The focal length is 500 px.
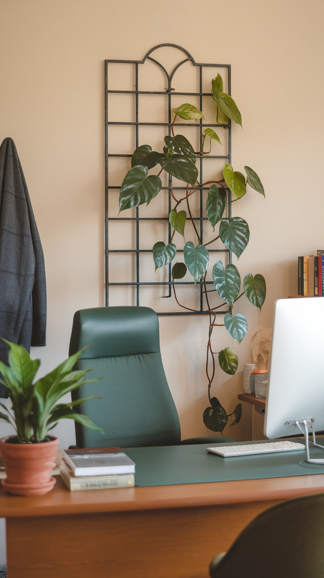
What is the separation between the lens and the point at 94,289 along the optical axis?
2.78 metres

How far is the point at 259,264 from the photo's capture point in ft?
9.78

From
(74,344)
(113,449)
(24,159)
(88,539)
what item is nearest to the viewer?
(88,539)

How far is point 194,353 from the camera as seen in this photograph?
2.89 m

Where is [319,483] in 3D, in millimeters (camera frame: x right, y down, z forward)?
(428, 529, 1369)

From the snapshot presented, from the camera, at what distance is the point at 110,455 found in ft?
4.94

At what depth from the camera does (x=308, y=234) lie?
9.98ft

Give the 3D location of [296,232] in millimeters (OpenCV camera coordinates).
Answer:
(812, -338, 3028)

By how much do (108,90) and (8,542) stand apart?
2.29m

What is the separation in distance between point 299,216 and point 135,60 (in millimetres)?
1306

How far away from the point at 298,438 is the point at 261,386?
754 mm

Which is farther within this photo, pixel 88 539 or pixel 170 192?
pixel 170 192

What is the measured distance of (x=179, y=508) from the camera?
136 cm

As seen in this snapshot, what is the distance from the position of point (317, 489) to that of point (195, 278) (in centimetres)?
136

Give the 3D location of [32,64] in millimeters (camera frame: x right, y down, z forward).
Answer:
(-693, -1200, 2692)

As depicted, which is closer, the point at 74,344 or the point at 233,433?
the point at 74,344

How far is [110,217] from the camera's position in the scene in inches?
109

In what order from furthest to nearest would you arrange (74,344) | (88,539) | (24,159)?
(24,159), (74,344), (88,539)

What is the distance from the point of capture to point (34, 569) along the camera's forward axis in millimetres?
1250

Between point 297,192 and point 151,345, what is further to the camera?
point 297,192

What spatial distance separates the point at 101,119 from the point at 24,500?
6.98ft

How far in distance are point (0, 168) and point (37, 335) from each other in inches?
33.6

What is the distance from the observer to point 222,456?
1660mm
